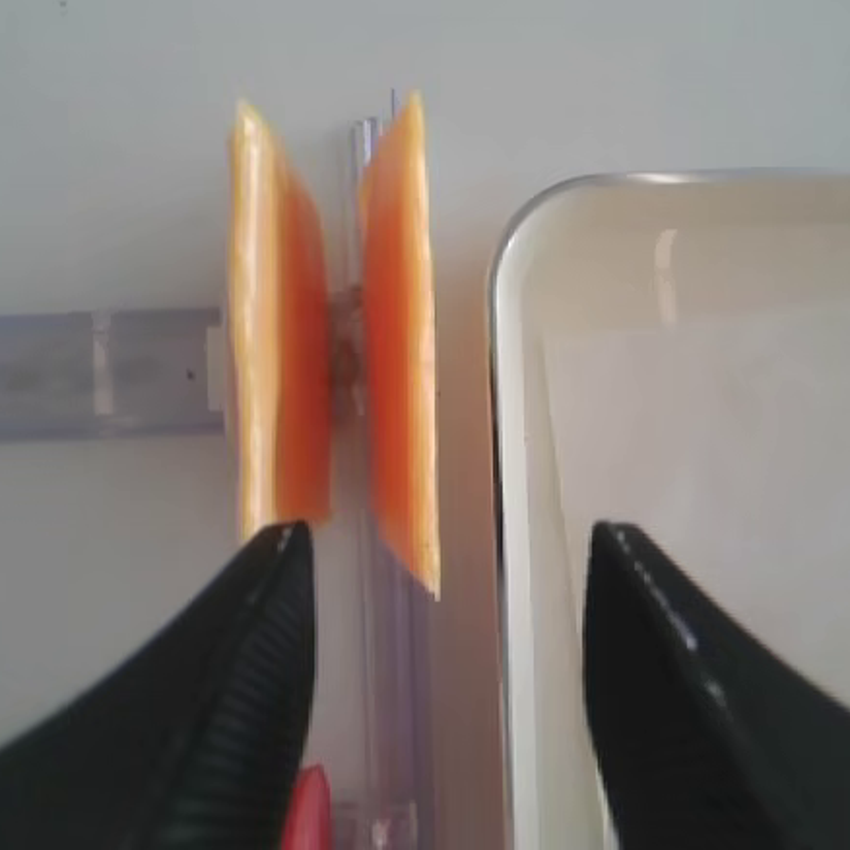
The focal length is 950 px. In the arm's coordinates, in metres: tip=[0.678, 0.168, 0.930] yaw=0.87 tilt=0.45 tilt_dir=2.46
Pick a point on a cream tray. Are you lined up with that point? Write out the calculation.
Cream tray: pixel (519, 503)
Where the gripper would land: (448, 513)
Gap right in the picture ≈ 0.019 m
Gap up in the picture ≈ -0.007 m
Picture right, in the arm's axes = (cos(yaw), sin(yaw)) = (cos(0.87), sin(0.87)) = (0.645, 0.764)
Picture up, in the arm's axes = (-sin(yaw), cos(yaw)) = (-0.764, 0.645)
Move = gap right × picture right + gap up × picture up = 0.019 × (0.645, 0.764) + (-0.007) × (-0.764, 0.645) = (0.018, 0.010) m
Target = tip + move = (0.678, 0.168) + (0.018, 0.010) = (0.696, 0.178) m
Distance to move = √(0.018² + 0.010²) = 0.021 m
Lined up (within 0.02 m)? 0.021 ≥ 0.02, so no
